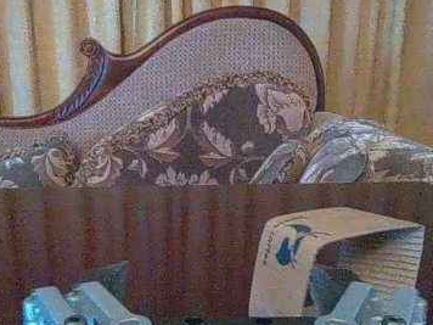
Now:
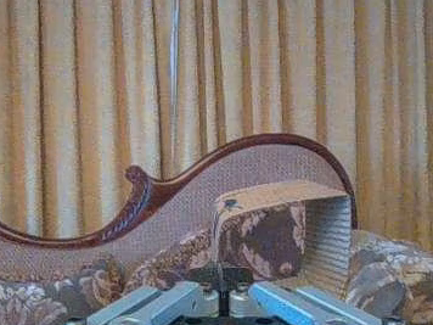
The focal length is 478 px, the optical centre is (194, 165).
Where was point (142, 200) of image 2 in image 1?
[99, 76]
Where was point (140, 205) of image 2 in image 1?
[97, 81]
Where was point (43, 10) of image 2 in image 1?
out of view
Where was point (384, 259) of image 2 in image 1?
[349, 135]
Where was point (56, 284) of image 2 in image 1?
[6, 162]
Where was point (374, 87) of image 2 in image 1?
out of view
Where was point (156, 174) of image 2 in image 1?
[115, 49]
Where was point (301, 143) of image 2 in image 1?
[271, 17]
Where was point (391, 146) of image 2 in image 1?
[365, 29]
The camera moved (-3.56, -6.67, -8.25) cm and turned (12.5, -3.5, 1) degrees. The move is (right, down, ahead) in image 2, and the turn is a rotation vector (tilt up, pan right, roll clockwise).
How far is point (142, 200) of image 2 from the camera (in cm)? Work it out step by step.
In image 1: (99, 76)
Lens distortion: small
Without the rotation = (99, 76) rotated by (-12.5, 3.5, -1) degrees = (130, 183)
Shift in y = 183 - 200 = -17 px
Pixels from centre = 183 - 165 = 18 px
Depth = (focal length * move down - pixels from centre * move ahead) / shift = (478 * (-6.67) - 18 * (-8.25)) / (-17) = (-3188.26 - (-148.5)) / (-17) = -3039.76 / (-17) = 178.8 cm
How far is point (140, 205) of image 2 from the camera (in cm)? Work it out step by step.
In image 1: (97, 81)
Lens distortion: small
Without the rotation = (97, 81) rotated by (-12.5, 3.5, -1) degrees = (128, 188)
Shift in y = 188 - 205 = -17 px
Pixels from centre = 188 - 165 = 23 px
Depth = (focal length * move down - pixels from centre * move ahead) / shift = (478 * (-6.67) - 23 * (-8.25)) / (-17) = (-3188.26 - (-189.75)) / (-17) = -2998.51 / (-17) = 176.4 cm
